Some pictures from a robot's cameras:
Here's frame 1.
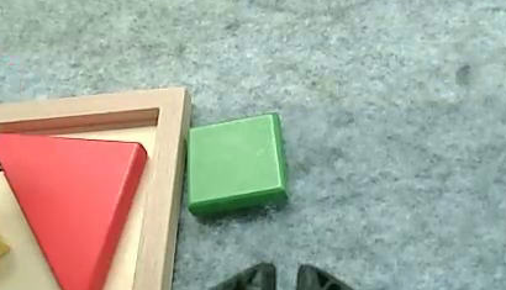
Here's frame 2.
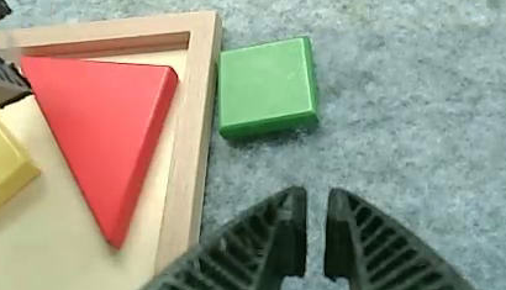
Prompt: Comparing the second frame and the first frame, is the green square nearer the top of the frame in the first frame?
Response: no

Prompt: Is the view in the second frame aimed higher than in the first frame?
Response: no

